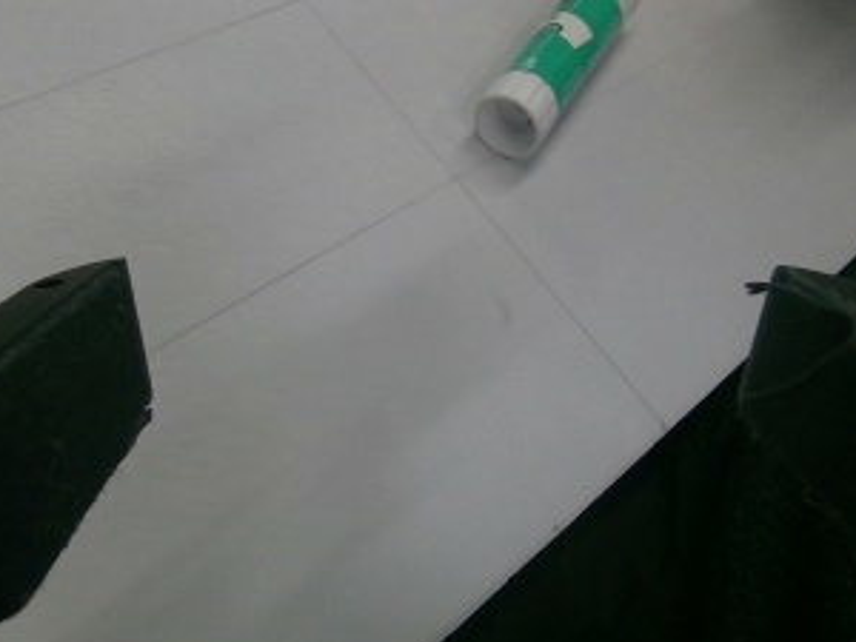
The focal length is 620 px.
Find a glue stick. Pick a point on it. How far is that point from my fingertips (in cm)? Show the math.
Where the fingertips would meet: at (429, 315), depth ~ 10.8 cm
Glue stick: at (549, 61), depth ~ 20.6 cm
Forward = object depth - fingertip depth = 20.6 - 10.8 = 9.8 cm
Right of the fingertips ~ 4.4 cm
Down from the fingertips ~ -8.9 cm
Straight-line distance = sqrt(forward**2 + right**2 + down**2) = sqrt(9.8**2 + 4.4**2 + (-8.9)**2) = 14.0 cm
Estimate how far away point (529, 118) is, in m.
0.199
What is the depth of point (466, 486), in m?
0.173
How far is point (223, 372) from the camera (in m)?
0.171
